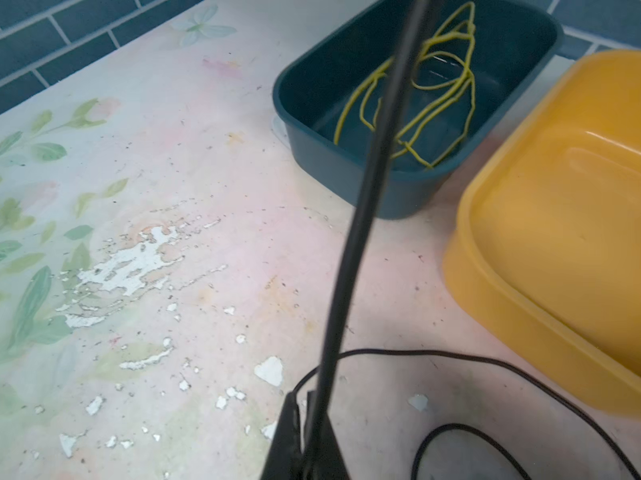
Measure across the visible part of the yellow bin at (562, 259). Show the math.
Physical size ≈ 20.0 cm
Opposite edges: (560, 80), (560, 385)
Size in the image = 385 − 80 = 305 px
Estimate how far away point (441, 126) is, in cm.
27.4
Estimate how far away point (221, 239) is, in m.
0.24
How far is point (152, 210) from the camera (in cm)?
26.6
